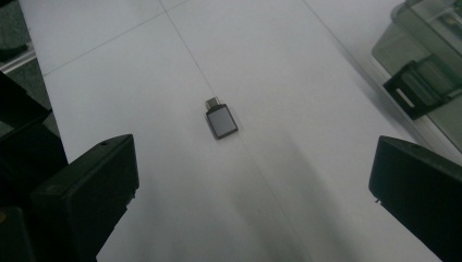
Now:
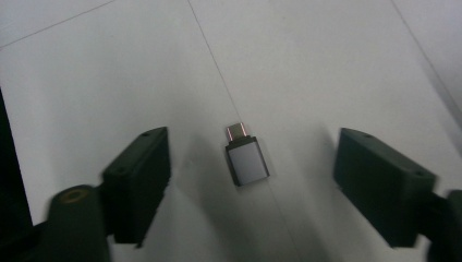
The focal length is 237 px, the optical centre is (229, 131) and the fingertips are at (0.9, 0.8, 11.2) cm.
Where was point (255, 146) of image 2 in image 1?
[225, 109]
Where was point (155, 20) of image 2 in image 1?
[153, 41]
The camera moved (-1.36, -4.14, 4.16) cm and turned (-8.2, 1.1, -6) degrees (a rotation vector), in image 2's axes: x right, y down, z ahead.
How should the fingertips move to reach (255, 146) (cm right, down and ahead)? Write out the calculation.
In image 1: (225, 109)
Lens distortion: small
Without the rotation = (225, 109) rotated by (8.2, -1.1, 6) degrees = (224, 74)
Shift in y = 74 - 146 = -72 px
Pixels from centre = 74 - 131 = -57 px
Depth = (focal length * move down - pixels from centre * move ahead) / shift = (237 * (-4.14) - (-57) * 4.16) / (-72) = (-981.18 - (-237.12)) / (-72) = -744.06 / (-72) = 10.3 cm
Right of the camera = (x - centre x) * depth / focal length = (255 - 229) * 10.3 / 237 = 1.1 cm
Down from the camera = (y - centre y) * depth / focal length = (146 - 131) * 10.3 / 237 = 0.7 cm
From the fingertips = (right, down, depth) - fingertips = (1.1, 0.7, 10.3) - (0.9, 0.8, 11.2) = (0.2, -0.1, -0.9) cm
Would the fingertips close on that exact spot? yes
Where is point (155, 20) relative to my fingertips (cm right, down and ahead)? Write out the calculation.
In image 1: (153, 41)
Lens distortion: small
Without the rotation = (153, 41) rotated by (8.2, -1.1, 6) degrees = (155, -10)
Shift in y = -10 - 20 = -30 px
Pixels from centre = -10 - 131 = -141 px
Depth = (focal length * move down - pixels from centre * move ahead) / shift = (237 * (-4.14) - (-141) * 4.16) / (-30) = (-981.18 - (-586.56)) / (-30) = -394.62 / (-30) = 13.2 cm
Right of the camera = (x - centre x) * depth / focal length = (155 - 229) * 13.2 / 237 = -4.1 cm
Down from the camera = (y - centre y) * depth / focal length = (20 - 131) * 13.2 / 237 = -6.2 cm
From the fingertips = (right, down, depth) - fingertips = (-4.1, -6.2, 13.2) - (0.9, 0.8, 11.2) = (-5.0, -7.0, 2.0) cm
Would the fingertips close on that exact spot? no
